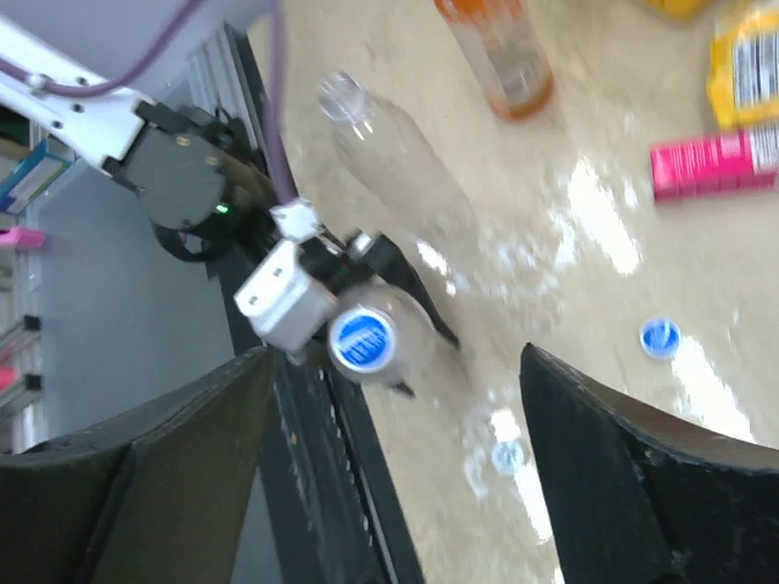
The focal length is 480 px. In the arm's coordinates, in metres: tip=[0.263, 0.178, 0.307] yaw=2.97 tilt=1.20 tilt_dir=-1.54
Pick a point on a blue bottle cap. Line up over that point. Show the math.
Blue bottle cap: pixel (661, 337)
Going straight down, the gripper lands at: (559, 404)
Offset right in the image ≈ 0.083 m
Offset up in the image ≈ 0.047 m
Image right, in the arm's axes = (cos(yaw), sin(yaw)) = (cos(2.97), sin(2.97)) = (-0.985, 0.171)
Image up, in the arm's axes = (-sin(yaw), cos(yaw)) = (-0.171, -0.985)
Move = offset right × image right + offset up × image up = 0.083 × (-0.985, 0.171) + 0.047 × (-0.171, -0.985) = (-0.090, -0.032) m
New position = tip + move = (0.263, 0.178) + (-0.090, -0.032) = (0.173, 0.146) m
Length of the move = √((-0.090)² + (-0.032)²) = 0.096 m
Already lined up (within 0.02 m)? 0.096 ≥ 0.02, so no
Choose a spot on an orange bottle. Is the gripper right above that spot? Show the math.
Orange bottle: pixel (493, 31)
Going straight down, the gripper lands at: (559, 404)
Offset right in the image ≈ -0.002 m
Offset up in the image ≈ 0.271 m
Image right, in the arm's axes = (cos(yaw), sin(yaw)) = (cos(2.97), sin(2.97)) = (-0.985, 0.171)
Image up, in the arm's axes = (-sin(yaw), cos(yaw)) = (-0.171, -0.985)
Move = offset right × image right + offset up × image up = -0.002 × (-0.985, 0.171) + 0.271 × (-0.171, -0.985) = (-0.044, -0.267) m
New position = tip + move = (0.263, 0.178) + (-0.044, -0.267) = (0.219, -0.089) m
Length of the move = √((-0.044)² + (-0.267)²) = 0.271 m
Lined up (within 0.02 m)? 0.271 ≥ 0.02, so no
